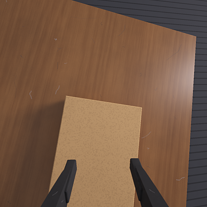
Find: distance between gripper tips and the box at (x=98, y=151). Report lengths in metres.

0.034 metres

